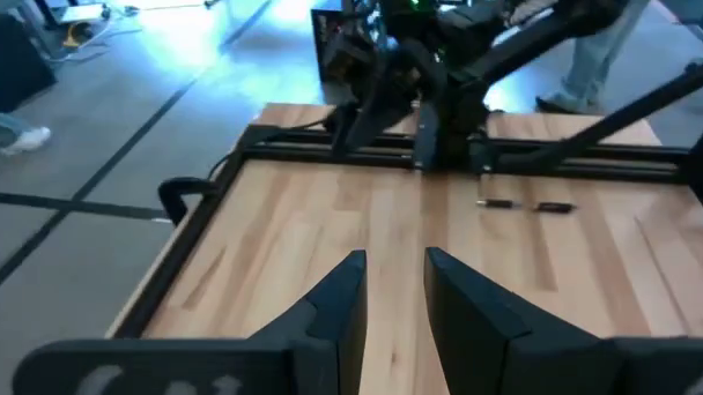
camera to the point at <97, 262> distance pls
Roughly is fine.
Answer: Looks like 163cm.
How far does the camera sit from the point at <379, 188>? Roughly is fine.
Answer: Looks like 60cm.
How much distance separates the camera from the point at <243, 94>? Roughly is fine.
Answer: The depth is 262cm.
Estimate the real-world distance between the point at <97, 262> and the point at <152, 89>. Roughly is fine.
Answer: Roughly 162cm in a straight line.
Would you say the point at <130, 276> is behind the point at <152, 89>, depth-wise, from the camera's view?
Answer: No.
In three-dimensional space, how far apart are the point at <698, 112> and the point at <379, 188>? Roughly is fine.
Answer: Looks like 242cm.
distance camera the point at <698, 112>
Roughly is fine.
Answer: The point at <698, 112> sits about 204cm away.
